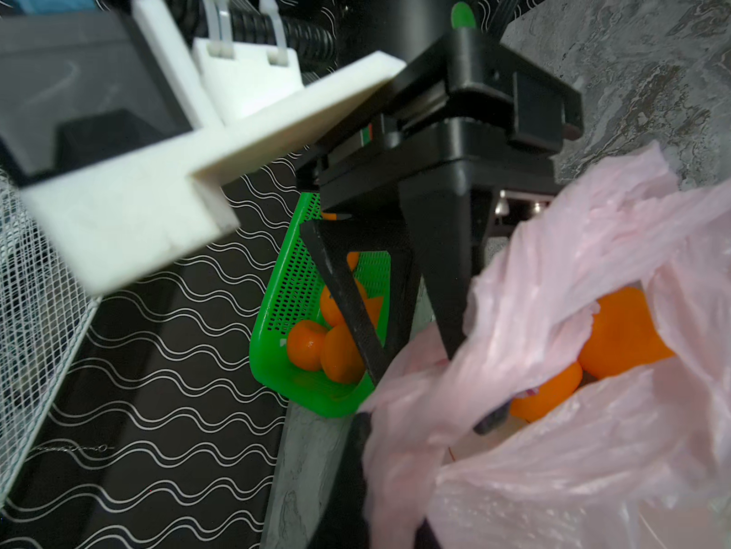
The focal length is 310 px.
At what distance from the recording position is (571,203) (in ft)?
0.260

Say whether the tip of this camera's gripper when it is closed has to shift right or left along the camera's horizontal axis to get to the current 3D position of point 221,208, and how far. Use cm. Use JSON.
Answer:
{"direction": "left", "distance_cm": 4.0}

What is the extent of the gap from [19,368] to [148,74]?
0.312m

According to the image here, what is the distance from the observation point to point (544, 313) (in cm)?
7.2

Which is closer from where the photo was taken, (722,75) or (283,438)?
(722,75)

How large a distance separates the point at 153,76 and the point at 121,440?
1.595ft

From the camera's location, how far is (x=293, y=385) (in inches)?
15.97

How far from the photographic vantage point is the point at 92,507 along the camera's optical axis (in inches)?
14.91

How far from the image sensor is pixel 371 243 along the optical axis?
0.468ft

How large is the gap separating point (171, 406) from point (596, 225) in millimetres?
528

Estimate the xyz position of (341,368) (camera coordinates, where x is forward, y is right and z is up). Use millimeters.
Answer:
(411, -30, -114)

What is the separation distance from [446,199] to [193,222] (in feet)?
0.186

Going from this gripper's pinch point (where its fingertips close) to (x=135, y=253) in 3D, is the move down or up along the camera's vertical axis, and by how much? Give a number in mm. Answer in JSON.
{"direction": "up", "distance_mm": 50}

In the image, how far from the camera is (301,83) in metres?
0.083

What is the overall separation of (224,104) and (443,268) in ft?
0.213

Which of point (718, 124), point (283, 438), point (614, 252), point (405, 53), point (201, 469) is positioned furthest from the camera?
point (283, 438)

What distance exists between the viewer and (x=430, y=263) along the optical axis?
82 millimetres

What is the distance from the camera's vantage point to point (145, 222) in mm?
62

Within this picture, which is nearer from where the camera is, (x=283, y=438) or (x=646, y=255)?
(x=646, y=255)

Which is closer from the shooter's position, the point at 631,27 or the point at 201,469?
the point at 631,27

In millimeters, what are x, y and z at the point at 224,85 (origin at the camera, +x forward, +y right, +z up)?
(75, -35, 44)

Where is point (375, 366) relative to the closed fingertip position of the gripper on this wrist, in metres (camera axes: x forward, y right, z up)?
(0.040, 0.000, 0.008)

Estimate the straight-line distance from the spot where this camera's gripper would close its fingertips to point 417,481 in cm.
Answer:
2.9

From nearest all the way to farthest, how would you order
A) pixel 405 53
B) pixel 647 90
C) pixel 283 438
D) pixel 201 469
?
1. pixel 405 53
2. pixel 647 90
3. pixel 201 469
4. pixel 283 438

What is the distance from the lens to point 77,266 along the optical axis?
59 millimetres

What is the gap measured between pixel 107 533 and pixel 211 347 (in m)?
0.217

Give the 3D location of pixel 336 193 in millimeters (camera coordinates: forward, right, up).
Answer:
(114, -10, 29)
